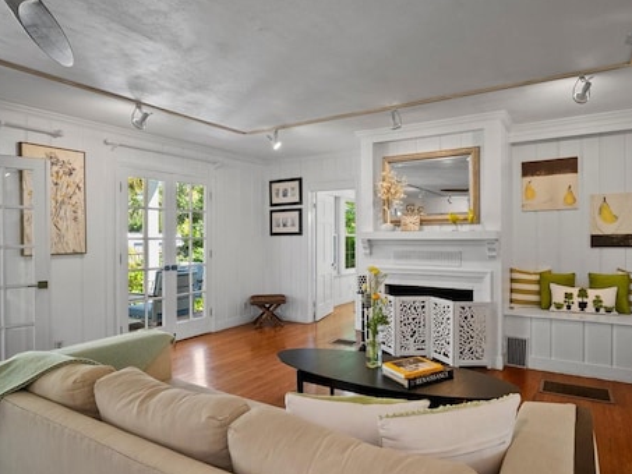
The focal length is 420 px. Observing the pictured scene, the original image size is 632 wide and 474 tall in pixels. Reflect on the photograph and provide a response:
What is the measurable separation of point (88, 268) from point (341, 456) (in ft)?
14.2

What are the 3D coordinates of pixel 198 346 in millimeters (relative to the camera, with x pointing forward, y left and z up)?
(5017, 1331, -1279)

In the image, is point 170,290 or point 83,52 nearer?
point 83,52

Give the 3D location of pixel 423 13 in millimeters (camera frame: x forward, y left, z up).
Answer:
(2158, -572, 1174)

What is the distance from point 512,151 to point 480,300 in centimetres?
170

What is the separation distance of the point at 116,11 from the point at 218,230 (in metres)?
3.71

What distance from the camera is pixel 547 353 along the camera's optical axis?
12.1 feet

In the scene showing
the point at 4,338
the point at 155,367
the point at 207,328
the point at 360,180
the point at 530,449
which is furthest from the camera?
the point at 207,328

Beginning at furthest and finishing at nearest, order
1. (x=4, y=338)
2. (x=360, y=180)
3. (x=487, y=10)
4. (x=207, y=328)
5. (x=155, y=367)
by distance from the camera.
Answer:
(x=207, y=328) > (x=360, y=180) > (x=4, y=338) > (x=155, y=367) > (x=487, y=10)

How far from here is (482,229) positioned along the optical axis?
3.94 m

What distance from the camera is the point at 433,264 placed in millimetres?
4251

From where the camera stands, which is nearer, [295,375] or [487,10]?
[487,10]

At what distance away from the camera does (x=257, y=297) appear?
19.7 ft

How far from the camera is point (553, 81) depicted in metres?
2.98

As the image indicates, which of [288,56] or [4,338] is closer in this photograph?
[288,56]

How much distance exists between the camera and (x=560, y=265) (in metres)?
4.08

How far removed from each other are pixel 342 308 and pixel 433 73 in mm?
4914

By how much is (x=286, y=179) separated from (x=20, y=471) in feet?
16.4

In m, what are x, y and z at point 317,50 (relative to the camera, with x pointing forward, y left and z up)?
(2.66, -0.02, 1.17)

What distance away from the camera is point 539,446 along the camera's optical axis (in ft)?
3.72

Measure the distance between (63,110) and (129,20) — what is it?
2246 mm

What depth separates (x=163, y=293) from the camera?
523 cm

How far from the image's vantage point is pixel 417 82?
3.12 m
